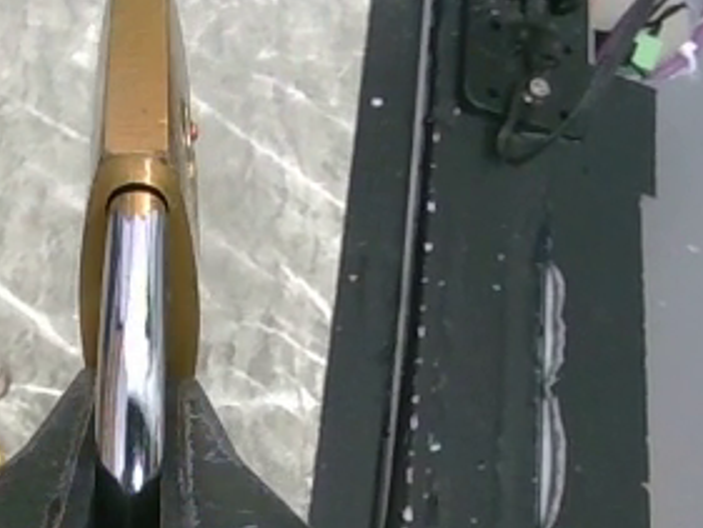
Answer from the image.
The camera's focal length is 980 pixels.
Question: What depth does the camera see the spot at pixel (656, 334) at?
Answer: about 490 mm

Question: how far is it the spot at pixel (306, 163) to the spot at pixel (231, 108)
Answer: about 42 mm

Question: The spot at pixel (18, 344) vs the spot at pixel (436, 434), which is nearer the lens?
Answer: the spot at pixel (18, 344)

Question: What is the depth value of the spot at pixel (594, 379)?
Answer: about 466 mm

